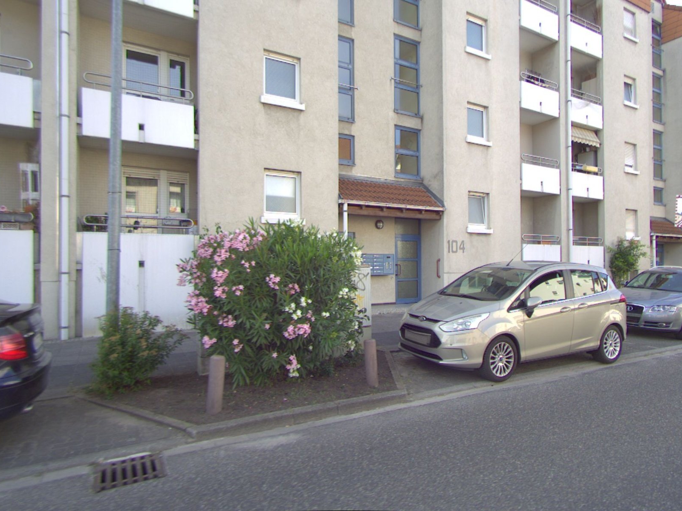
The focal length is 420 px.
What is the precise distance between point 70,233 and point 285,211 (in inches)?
177

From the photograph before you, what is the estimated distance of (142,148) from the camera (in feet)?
31.0

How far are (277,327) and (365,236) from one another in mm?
7905

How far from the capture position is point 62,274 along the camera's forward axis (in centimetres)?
791

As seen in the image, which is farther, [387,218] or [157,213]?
[387,218]

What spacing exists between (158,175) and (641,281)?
12.5 m

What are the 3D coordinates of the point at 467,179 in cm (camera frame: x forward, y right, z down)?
(1330, 405, -233)

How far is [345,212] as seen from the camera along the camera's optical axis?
11.2 meters

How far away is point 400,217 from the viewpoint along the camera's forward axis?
1385 cm

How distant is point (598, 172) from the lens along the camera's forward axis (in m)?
17.0

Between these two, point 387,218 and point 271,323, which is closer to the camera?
point 271,323

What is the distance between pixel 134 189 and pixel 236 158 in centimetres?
265

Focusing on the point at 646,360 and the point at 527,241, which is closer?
the point at 646,360

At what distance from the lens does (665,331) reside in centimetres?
938

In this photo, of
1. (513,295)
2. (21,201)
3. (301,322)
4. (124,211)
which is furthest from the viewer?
(124,211)

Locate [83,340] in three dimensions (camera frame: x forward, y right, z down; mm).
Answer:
(8019, -4862, 1555)

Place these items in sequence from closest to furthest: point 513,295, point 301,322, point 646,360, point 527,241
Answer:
point 301,322
point 513,295
point 646,360
point 527,241

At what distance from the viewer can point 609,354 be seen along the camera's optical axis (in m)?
6.65

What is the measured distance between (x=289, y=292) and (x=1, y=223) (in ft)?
21.0

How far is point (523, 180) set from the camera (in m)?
14.6

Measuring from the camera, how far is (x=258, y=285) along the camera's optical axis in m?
4.86

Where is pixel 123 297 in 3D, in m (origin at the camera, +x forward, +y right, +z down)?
(8.48, -4.35, 0.81)

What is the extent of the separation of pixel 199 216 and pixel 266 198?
1.71 meters
